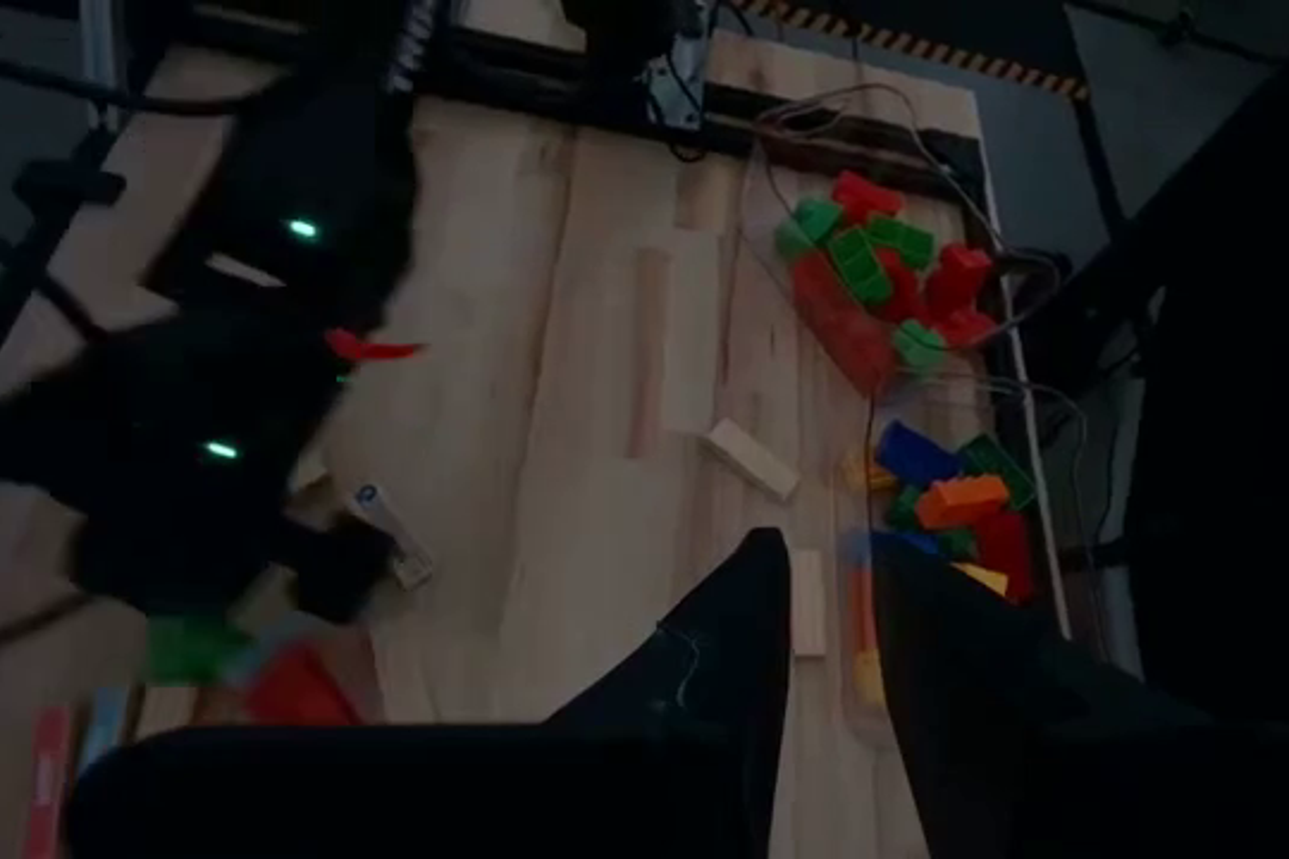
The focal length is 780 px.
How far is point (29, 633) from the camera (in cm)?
43.3
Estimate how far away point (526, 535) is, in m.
0.535
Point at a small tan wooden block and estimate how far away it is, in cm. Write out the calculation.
Location: (738, 449)
Opposite edges: (714, 430), (791, 491)
Size in the image = sqrt((791 - 714)^2 + (491 - 430)^2) = 98 px
True size: about 7.6 cm
Depth = focal length * true size / size in the image = 780 * 7.6 / 98 = 60.5 cm
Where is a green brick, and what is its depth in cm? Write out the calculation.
Location: (982, 454)
Opposite edges: (969, 444), (1028, 503)
Size in the image = sqrt((1028 - 969)^2 + (503 - 444)^2) = 83 px
True size: about 6.4 cm
Depth = focal length * true size / size in the image = 780 * 6.4 / 83 = 60.1 cm
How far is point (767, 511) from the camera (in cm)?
59.2
